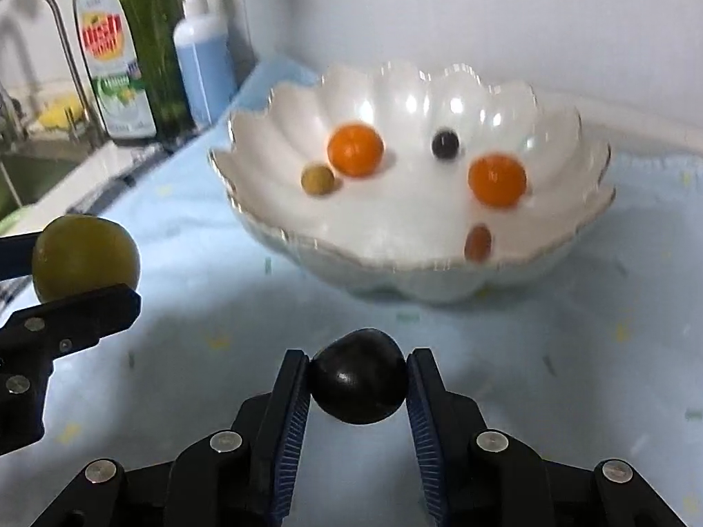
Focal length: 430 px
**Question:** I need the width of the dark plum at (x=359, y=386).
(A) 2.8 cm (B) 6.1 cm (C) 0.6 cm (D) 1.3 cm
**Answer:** A

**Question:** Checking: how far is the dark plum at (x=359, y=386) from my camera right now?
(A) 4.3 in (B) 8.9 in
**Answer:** A

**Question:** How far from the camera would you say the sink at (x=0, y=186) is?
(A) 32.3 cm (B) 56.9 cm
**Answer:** B

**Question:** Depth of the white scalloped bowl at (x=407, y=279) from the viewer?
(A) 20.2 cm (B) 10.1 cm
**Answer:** A

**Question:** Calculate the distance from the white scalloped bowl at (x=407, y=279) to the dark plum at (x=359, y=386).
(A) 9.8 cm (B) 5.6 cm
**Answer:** A

